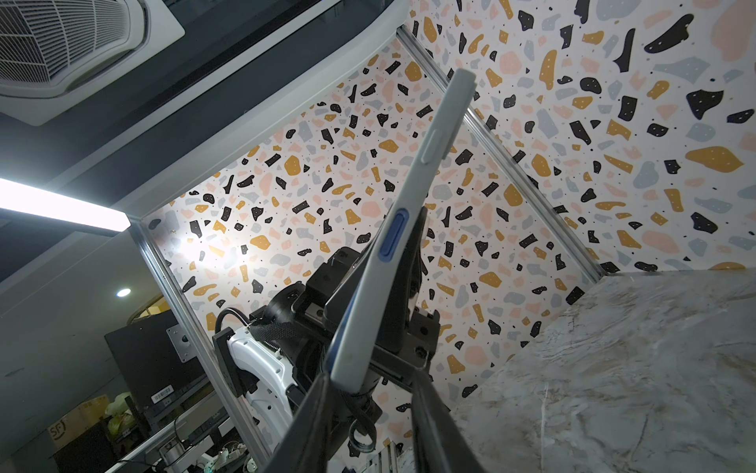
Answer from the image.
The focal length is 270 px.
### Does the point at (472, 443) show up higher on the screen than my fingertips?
No.

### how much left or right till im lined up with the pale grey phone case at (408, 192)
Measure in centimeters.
1.3 cm right.

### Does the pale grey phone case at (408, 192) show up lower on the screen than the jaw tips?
No.

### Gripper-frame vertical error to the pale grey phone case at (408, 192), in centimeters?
5.5 cm up.

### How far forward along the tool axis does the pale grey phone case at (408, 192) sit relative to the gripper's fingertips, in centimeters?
About 3.9 cm.

